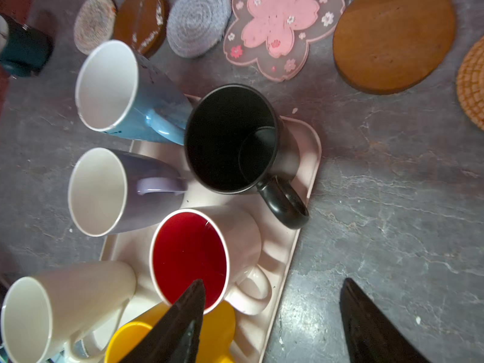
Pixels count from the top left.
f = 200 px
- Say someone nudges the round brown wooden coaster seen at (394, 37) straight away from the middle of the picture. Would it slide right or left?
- right
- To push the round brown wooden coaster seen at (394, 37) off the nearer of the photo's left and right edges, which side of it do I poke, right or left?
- left
